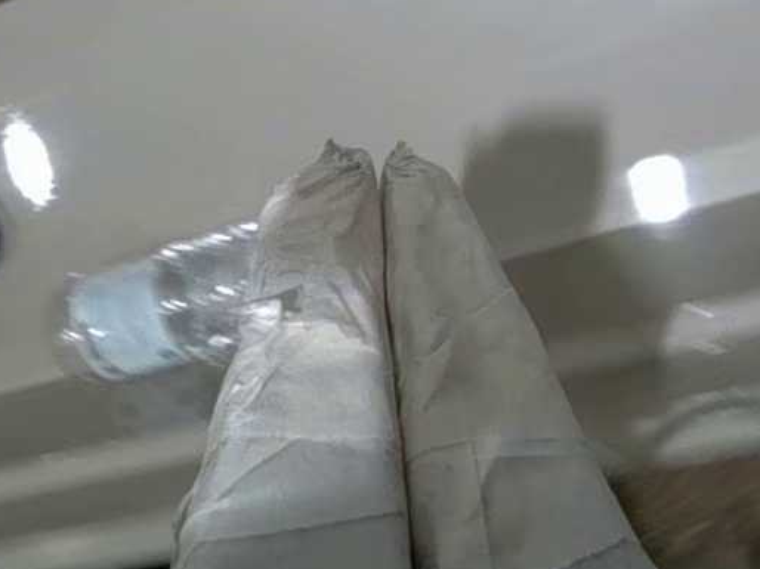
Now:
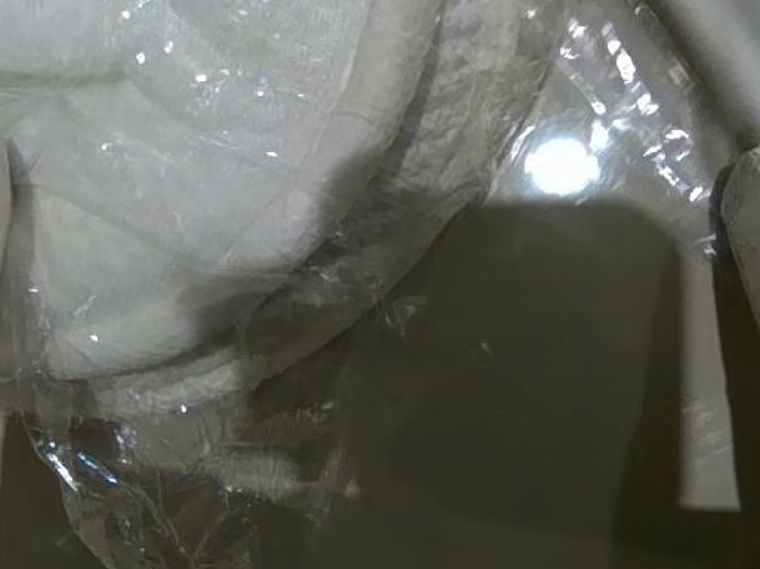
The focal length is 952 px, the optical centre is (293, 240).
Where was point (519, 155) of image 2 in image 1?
out of view
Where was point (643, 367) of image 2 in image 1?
out of view
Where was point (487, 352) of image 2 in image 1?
out of view
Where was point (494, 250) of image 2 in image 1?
out of view
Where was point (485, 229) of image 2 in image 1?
out of view
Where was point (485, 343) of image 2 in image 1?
out of view
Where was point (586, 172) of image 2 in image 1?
out of view
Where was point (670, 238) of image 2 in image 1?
out of view
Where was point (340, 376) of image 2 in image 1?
out of view
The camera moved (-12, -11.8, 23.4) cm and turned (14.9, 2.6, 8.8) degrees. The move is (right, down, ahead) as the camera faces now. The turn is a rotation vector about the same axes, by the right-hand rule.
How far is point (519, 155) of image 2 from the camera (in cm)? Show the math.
Same point in image 1: out of view, so can't triangulate
Estimated depth ≈ 14.2 cm
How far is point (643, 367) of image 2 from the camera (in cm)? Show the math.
Same point in image 1: out of view, so can't triangulate
Estimated depth ≈ 13.7 cm
